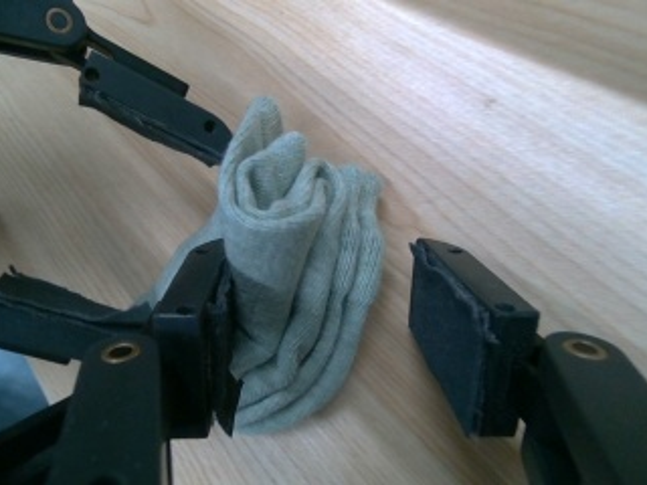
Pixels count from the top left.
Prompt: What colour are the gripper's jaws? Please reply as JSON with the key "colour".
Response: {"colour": "black"}

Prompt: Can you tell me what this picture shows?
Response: A bundled grey-green sock sits on a light wooden surface between the black jaws of a gripper.

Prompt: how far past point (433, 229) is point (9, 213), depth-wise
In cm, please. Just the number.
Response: 5.9

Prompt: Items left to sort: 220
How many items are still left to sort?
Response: There are 220 items left to sort.

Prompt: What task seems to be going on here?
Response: Picking up a sock

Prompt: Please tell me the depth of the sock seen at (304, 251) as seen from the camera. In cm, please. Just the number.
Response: 8.3

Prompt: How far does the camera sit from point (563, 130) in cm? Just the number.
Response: 11.2

